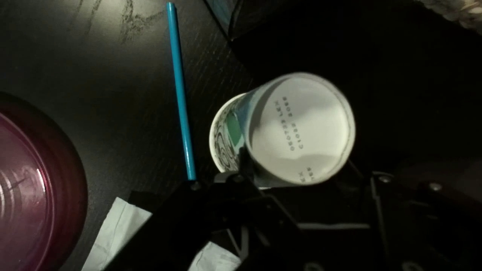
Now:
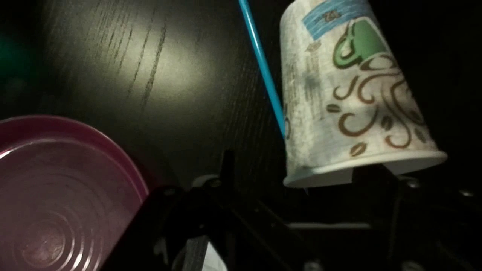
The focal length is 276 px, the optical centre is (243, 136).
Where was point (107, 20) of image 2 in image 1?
out of view
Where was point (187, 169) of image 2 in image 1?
[92, 161]
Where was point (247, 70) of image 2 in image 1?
[163, 82]
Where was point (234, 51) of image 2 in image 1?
[154, 61]
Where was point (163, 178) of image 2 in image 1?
[68, 165]
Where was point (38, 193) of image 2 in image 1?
out of view
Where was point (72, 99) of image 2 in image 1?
out of view
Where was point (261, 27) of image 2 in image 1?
[184, 43]
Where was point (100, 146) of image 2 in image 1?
[6, 128]
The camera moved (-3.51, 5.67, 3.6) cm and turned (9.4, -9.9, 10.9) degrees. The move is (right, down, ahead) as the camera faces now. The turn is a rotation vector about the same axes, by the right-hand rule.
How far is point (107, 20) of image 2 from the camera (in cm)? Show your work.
Same point in image 1: out of view, so can't triangulate
Depth ≈ 23.6 cm
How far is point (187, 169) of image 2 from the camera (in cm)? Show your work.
Same point in image 1: (92, 161)
Lens distortion: small
Corrected for the turn = (92, 161) rotated by (-9.4, 9.9, -10.9) degrees = (156, 227)
Shift in y = 227 - 169 = 58 px
Pixels from centre = 227 - 136 = 91 px
Depth = (focal length * move down - pixels from centre * move ahead) / shift = (276 * 5.67 - 91 * 3.6) / 58 = (1564.92 - 327.6) / 58 = 1237.32 / 58 = 21.3 cm
